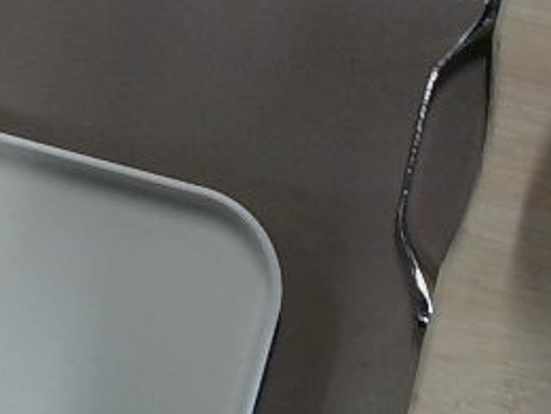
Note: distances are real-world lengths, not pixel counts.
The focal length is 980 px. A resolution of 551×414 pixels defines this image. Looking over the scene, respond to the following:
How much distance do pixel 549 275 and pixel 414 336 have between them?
51 mm

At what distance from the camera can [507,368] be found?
315 mm

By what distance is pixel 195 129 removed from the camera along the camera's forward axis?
0.340 meters

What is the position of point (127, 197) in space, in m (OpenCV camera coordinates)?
(-0.050, -0.003, 0.344)

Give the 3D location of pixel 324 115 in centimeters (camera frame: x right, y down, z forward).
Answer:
(1.7, -3.1, 33.3)

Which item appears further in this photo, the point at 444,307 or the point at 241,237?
the point at 241,237

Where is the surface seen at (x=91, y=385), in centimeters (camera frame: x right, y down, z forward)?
(-6.2, 6.1, 34.7)

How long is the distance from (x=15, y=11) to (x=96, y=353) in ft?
0.398

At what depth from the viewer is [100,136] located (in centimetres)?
34.6

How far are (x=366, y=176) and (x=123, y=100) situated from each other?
0.288ft

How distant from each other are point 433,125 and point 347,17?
4.7 cm

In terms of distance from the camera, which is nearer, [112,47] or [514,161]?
[514,161]

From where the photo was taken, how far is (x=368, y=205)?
33.1 cm

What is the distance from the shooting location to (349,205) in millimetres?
332

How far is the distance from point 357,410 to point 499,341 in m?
0.055

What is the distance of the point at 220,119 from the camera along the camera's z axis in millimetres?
339

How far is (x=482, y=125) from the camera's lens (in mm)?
324

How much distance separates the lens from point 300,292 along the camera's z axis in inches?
13.20

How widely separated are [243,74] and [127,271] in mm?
78

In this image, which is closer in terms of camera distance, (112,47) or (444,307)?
(444,307)

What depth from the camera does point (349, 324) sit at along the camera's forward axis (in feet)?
1.092
